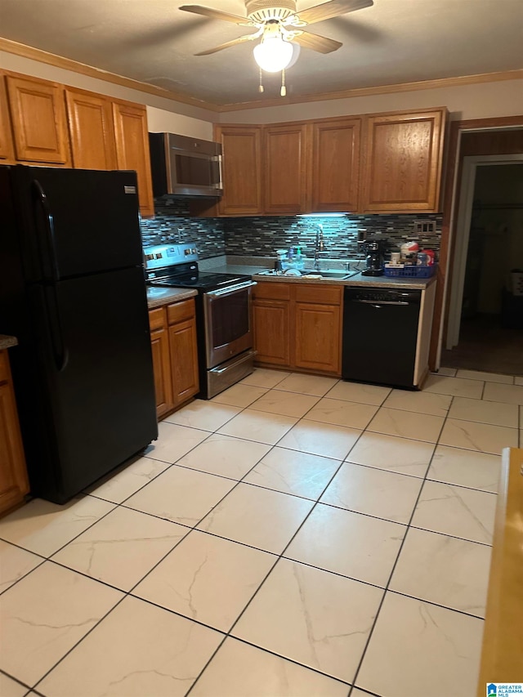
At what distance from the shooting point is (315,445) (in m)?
2.97

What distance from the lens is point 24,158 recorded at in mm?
2479

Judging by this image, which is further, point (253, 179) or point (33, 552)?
point (253, 179)

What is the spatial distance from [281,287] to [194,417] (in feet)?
4.59

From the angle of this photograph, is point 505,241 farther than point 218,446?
Yes

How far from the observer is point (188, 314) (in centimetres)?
344

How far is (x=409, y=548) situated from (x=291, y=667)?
0.77 meters

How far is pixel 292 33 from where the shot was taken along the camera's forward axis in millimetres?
2217

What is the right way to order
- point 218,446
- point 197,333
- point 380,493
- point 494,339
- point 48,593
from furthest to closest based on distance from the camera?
point 494,339, point 197,333, point 218,446, point 380,493, point 48,593

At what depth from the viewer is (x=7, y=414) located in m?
2.23

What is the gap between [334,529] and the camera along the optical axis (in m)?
2.19

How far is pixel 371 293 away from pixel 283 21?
2.06 m

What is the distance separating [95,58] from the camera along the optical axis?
2.99 meters

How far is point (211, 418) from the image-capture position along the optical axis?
336 centimetres

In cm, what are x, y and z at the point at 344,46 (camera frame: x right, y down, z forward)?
(50, -181, 285)

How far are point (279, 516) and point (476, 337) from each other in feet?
13.2

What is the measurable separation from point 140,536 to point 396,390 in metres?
2.43

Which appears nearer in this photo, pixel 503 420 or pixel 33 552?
pixel 33 552

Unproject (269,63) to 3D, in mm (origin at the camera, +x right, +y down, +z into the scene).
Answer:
(35, -1303, 2162)

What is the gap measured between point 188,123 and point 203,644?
348 cm

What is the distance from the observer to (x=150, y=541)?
213 cm

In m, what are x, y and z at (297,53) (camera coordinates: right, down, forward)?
(0.17, -1.41, 2.26)

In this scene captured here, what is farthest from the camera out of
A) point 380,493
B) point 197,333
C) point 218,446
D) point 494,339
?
point 494,339
